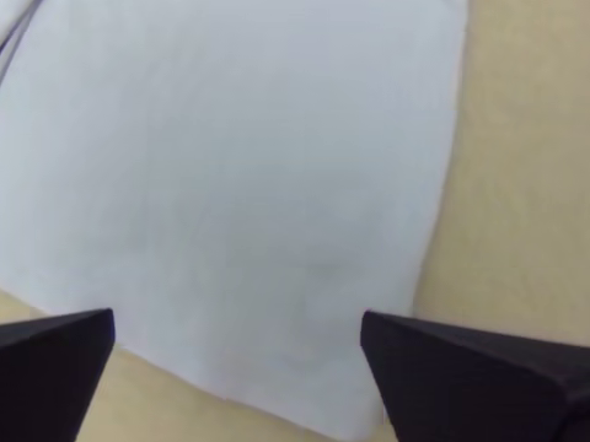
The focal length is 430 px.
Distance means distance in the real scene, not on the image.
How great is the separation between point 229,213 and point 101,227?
69 mm

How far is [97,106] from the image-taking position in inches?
8.62

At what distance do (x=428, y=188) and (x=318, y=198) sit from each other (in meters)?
0.06

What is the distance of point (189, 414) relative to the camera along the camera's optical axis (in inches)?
7.46

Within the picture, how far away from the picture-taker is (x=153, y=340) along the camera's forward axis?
196 mm

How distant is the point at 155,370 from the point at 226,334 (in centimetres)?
4.1

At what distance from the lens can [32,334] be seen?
65mm

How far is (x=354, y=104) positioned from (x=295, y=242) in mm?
81

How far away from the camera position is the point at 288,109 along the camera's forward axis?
0.722 ft

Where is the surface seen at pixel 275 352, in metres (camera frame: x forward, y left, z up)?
(0.197, 0.008, -0.063)

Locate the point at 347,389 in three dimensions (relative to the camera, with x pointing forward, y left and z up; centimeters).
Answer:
(19.4, -2.7, -8.1)

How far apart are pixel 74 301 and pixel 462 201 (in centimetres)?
21.1

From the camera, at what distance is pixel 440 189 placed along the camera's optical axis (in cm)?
21.3

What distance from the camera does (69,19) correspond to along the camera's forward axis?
0.23 m

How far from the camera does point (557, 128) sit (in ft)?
0.73

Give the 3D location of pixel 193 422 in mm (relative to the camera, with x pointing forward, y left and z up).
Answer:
(189, 47, -101)

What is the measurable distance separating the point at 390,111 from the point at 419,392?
17.0cm

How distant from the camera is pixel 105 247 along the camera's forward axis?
0.20 metres
